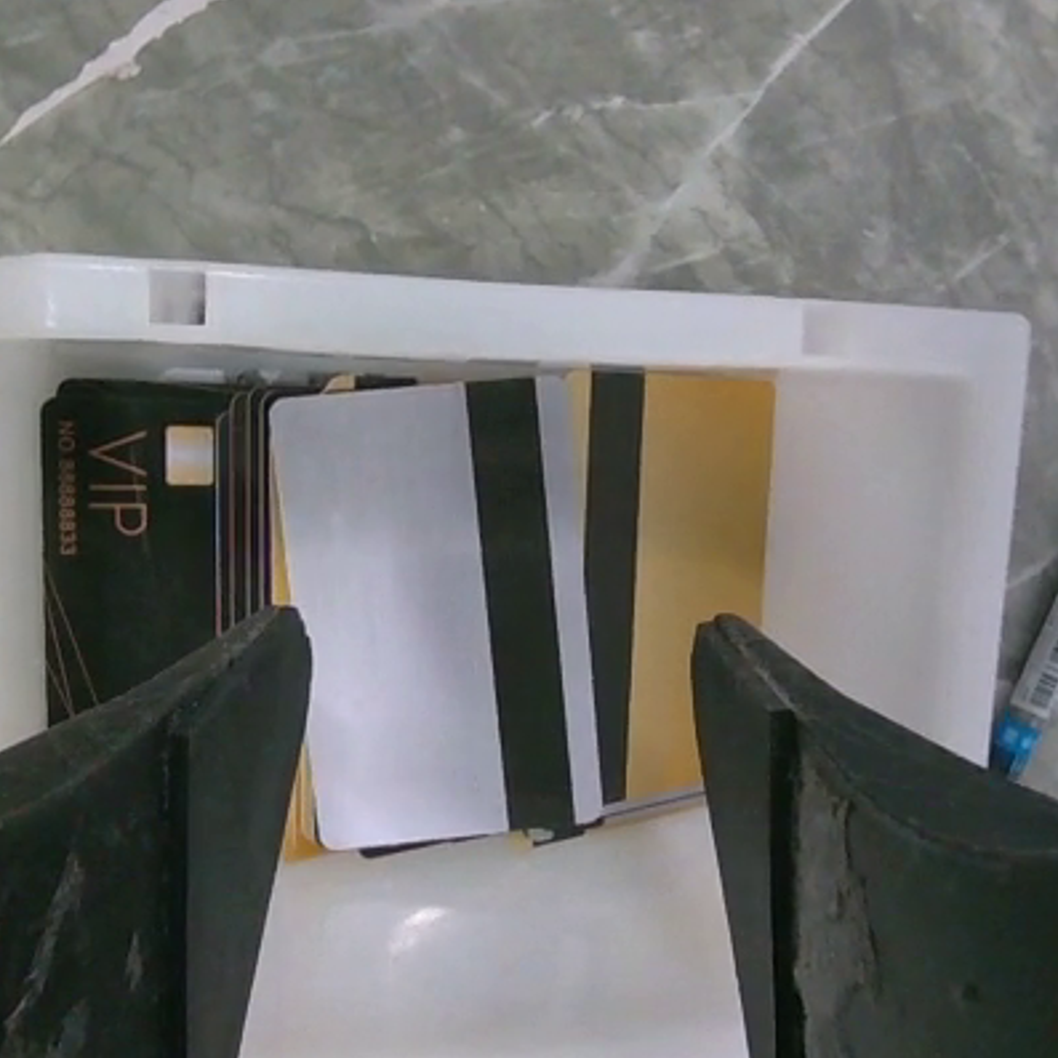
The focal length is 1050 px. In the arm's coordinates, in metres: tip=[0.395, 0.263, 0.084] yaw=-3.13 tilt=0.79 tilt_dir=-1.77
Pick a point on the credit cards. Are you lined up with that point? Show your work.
Credit cards: at (427, 616)
Where the gripper would land if lowered vertically: (472, 566)
Error right in the image ≈ -0.009 m
Error up in the image ≈ -0.009 m
Image right, in the arm's axes = (cos(yaw), sin(yaw)) = (cos(-3.13), sin(-3.13)) = (-1.000, -0.012)
Image up, in the arm's axes = (-sin(yaw), cos(yaw)) = (0.012, -1.000)
Move = error right × image right + error up × image up = -0.009 × (-1.000, -0.012) + (-0.009) × (0.012, -1.000) = (0.009, 0.009) m
Target = tip + move = (0.395, 0.263) + (0.009, 0.009) = (0.404, 0.272) m
Length of the move = √(0.009² + 0.009²) = 0.013 m
Lined up (within 0.02 m)? 0.013 < 0.02, so yes
